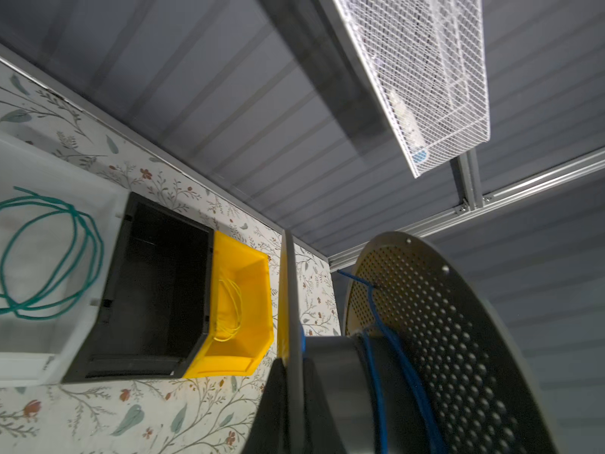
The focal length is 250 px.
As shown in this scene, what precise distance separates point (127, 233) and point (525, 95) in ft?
2.177

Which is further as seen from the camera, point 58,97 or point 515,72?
point 515,72

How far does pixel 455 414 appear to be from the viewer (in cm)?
9.8

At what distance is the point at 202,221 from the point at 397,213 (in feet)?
1.744

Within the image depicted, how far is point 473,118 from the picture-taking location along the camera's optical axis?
1.137 feet

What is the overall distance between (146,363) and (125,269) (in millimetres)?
119

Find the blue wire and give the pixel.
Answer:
[379,392]

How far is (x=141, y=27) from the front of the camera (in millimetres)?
325

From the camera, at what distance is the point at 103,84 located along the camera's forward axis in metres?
0.373

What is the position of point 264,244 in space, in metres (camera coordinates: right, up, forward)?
(-0.091, -0.039, 0.602)

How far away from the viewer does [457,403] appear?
0.321ft

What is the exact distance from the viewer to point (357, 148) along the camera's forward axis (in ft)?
1.739

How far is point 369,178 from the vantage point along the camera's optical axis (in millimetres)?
609

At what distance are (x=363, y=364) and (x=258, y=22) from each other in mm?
392

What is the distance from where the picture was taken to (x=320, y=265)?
0.810m

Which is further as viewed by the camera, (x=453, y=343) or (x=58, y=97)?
(x=58, y=97)

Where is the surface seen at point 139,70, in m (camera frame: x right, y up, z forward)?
(-0.242, 0.216, 0.366)

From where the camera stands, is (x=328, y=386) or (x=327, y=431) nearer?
(x=327, y=431)
